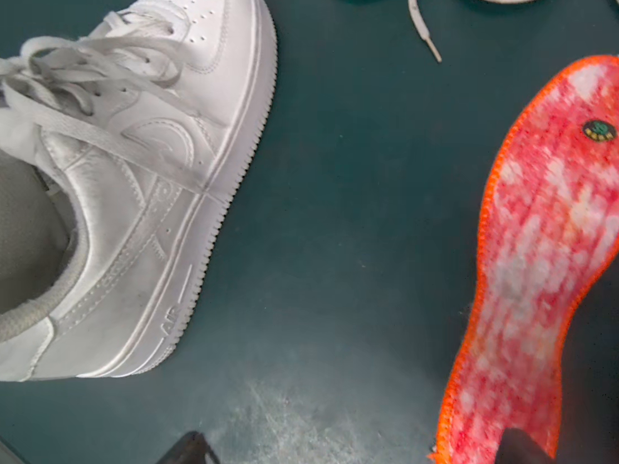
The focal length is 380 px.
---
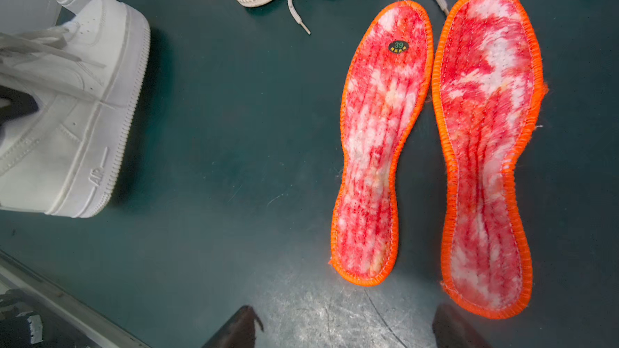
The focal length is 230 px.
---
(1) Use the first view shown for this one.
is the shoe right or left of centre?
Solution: Left.
